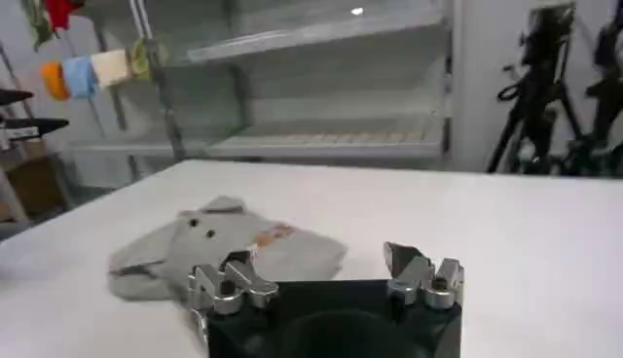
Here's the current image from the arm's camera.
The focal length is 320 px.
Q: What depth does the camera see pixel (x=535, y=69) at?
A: That's 91 cm.
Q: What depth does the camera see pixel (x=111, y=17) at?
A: That's 178 cm.
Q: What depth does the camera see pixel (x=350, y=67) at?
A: That's 133 cm.
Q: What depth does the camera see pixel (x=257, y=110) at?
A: That's 159 cm.
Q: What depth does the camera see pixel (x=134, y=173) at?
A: That's 212 cm.
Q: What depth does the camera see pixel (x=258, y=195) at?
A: That's 64 cm.
